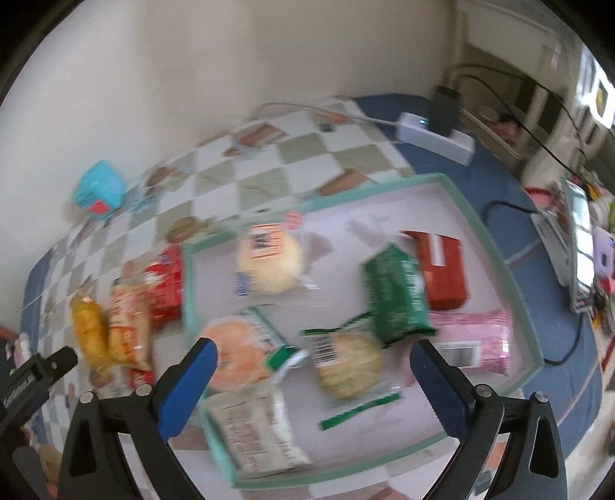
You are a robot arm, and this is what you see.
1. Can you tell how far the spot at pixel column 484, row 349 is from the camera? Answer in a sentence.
The spot at pixel column 484, row 349 is at a depth of 13.5 centimetres.
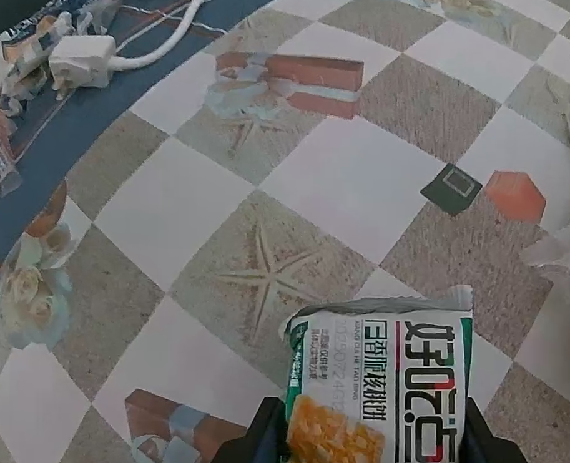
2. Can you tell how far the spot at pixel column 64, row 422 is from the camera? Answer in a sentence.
The spot at pixel column 64, row 422 is at a depth of 14.1 centimetres.
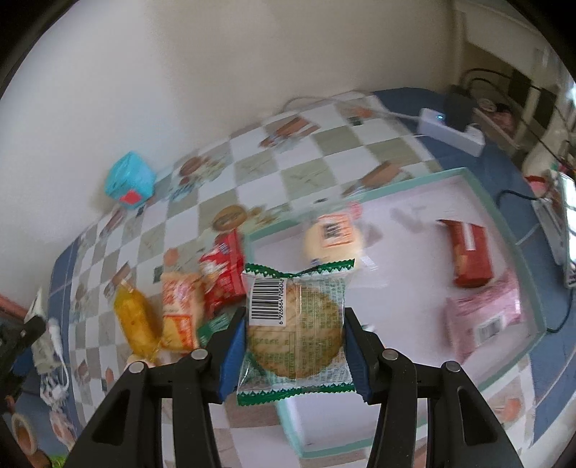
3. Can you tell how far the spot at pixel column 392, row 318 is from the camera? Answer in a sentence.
The spot at pixel column 392, row 318 is at a depth of 18.8 centimetres.
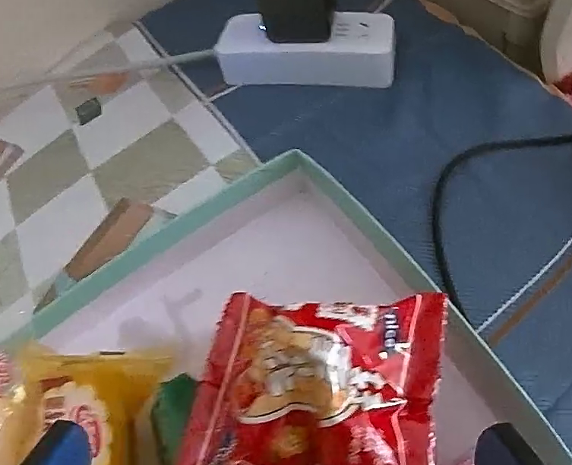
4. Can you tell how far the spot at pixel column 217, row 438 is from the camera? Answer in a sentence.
The spot at pixel column 217, row 438 is at a depth of 14.0 centimetres.
